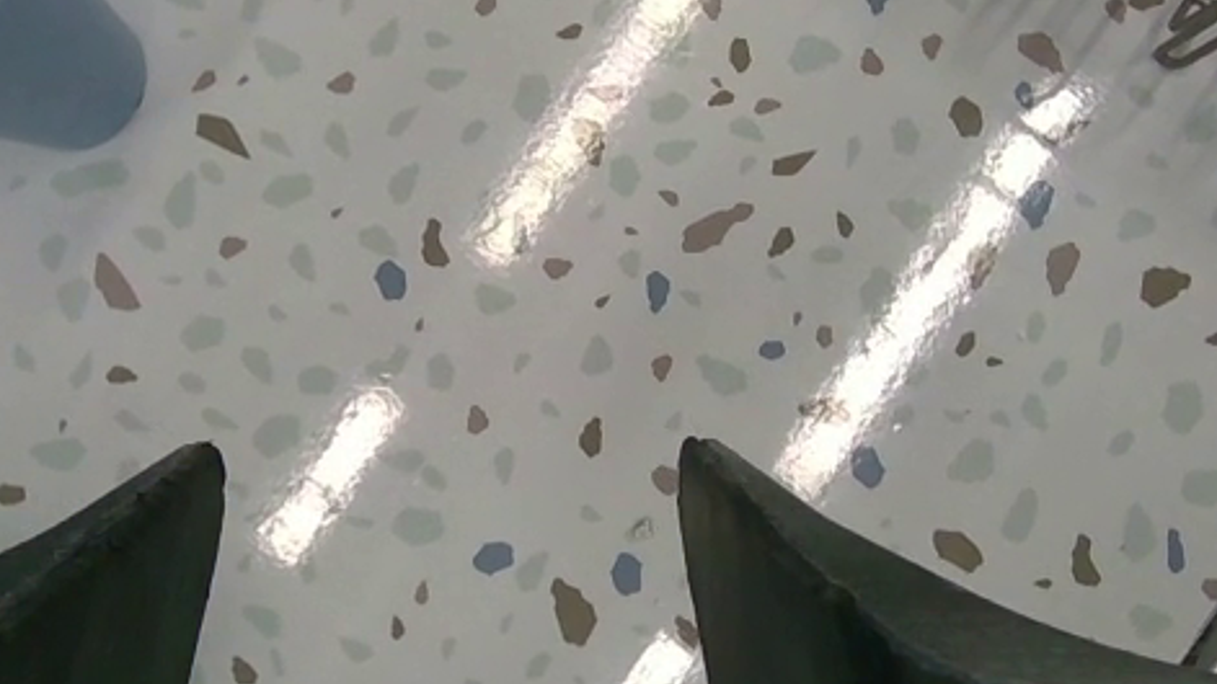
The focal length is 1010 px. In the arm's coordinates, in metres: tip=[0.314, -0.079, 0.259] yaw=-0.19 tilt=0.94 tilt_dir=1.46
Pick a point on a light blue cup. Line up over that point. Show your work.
Light blue cup: at (52, 65)
Where the gripper would land: (541, 413)
Offset right in the picture ≈ -0.154 m
Offset up in the picture ≈ 0.114 m
Picture right, in the arm's axes = (cos(yaw), sin(yaw)) = (cos(-0.19), sin(-0.19)) = (0.982, -0.189)
Picture up, in the arm's axes = (-sin(yaw), cos(yaw)) = (0.189, 0.982)
Move = offset right × picture right + offset up × picture up = -0.154 × (0.982, -0.189) + 0.114 × (0.189, 0.982) = (-0.130, 0.141) m
Target = tip + move = (0.314, -0.079) + (-0.130, 0.141) = (0.184, 0.062) m
Length of the move = √((-0.130)² + 0.141²) = 0.192 m
Lined up before moving (within 0.02 m)? 0.192 ≥ 0.02, so no
